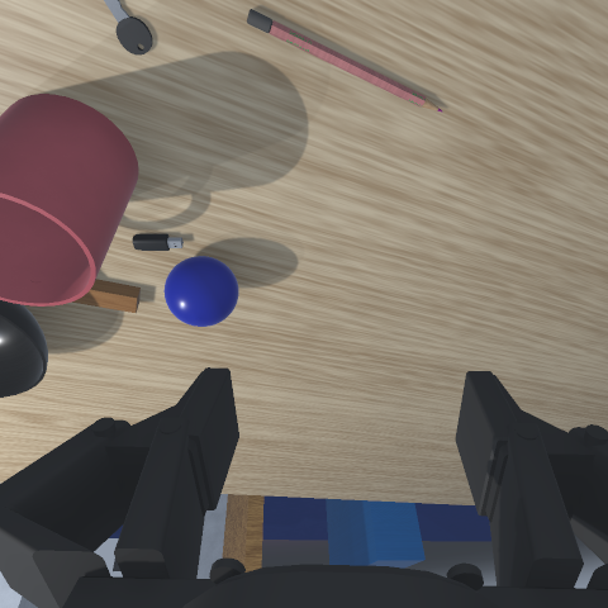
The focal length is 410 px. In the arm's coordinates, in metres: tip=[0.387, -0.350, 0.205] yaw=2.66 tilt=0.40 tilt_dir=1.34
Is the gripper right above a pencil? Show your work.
Pencil: pixel (337, 60)
Going straight down, the gripper lands at: (311, 70)
Gap right in the image ≈ 0.017 m
Gap up in the image ≈ 0.008 m
Image right, in the arm's axes = (cos(yaw), sin(yaw)) = (cos(2.66), sin(2.66)) = (-0.886, 0.463)
Image up, in the arm's axes = (-sin(yaw), cos(yaw)) = (-0.463, -0.886)
Move = gap right × image right + gap up × image up = 0.017 × (-0.886, 0.463) + 0.008 × (-0.463, -0.886) = (-0.019, 0.001) m
New position = tip + move = (0.387, -0.350) + (-0.019, 0.001) = (0.368, -0.349) m
Length of the move = √((-0.019)² + 0.001²) = 0.019 m
Lined up (within 0.02 m)? 0.019 < 0.02, so yes
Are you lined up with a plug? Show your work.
Plug: pixel (156, 242)
Going straight down, the gripper lands at: (311, 70)
Gap right in the image ≈ -0.148 m
Gap up in the image ≈ -0.133 m
Image right, in the arm's axes = (cos(yaw), sin(yaw)) = (cos(2.66), sin(2.66)) = (-0.886, 0.463)
Image up, in the arm's axes = (-sin(yaw), cos(yaw)) = (-0.463, -0.886)
Move = gap right × image right + gap up × image up = -0.148 × (-0.886, 0.463) + (-0.133) × (-0.463, -0.886) = (0.193, 0.049) m
New position = tip + move = (0.387, -0.350) + (0.193, 0.049) = (0.580, -0.301) m
Length of the move = √(0.193² + 0.049²) = 0.199 m
Lined up (within 0.02 m)? 0.199 ≥ 0.02, so no
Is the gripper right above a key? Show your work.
Key: pixel (131, 29)
Going straight down, the gripper lands at: (311, 70)
Gap right in the image ≈ -0.111 m
Gap up in the image ≈ 0.029 m
Image right, in the arm's axes = (cos(yaw), sin(yaw)) = (cos(2.66), sin(2.66)) = (-0.886, 0.463)
Image up, in the arm's axes = (-sin(yaw), cos(yaw)) = (-0.463, -0.886)
Move = gap right × image right + gap up × image up = -0.111 × (-0.886, 0.463) + 0.029 × (-0.463, -0.886) = (0.085, -0.077) m
New position = tip + move = (0.387, -0.350) + (0.085, -0.077) = (0.472, -0.427) m
Length of the move = √(0.085² + (-0.077)²) = 0.115 m
Lined up (within 0.02 m)? 0.115 ≥ 0.02, so no
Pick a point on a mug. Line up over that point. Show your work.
Mug: pixel (44, 175)
Going straight down, the gripper lands at: (311, 70)
Gap right in the image ≈ -0.157 m
Gap up in the image ≈ -0.018 m
Image right, in the arm's axes = (cos(yaw), sin(yaw)) = (cos(2.66), sin(2.66)) = (-0.886, 0.463)
Image up, in the arm's axes = (-sin(yaw), cos(yaw)) = (-0.463, -0.886)
Move = gap right × image right + gap up × image up = -0.157 × (-0.886, 0.463) + (-0.018) × (-0.463, -0.886) = (0.147, -0.057) m
New position = tip + move = (0.387, -0.350) + (0.147, -0.057) = (0.534, -0.407) m
Length of the move = √(0.147² + (-0.057)²) = 0.158 m
Lined up already (within 0.02 m)? 0.158 ≥ 0.02, so no
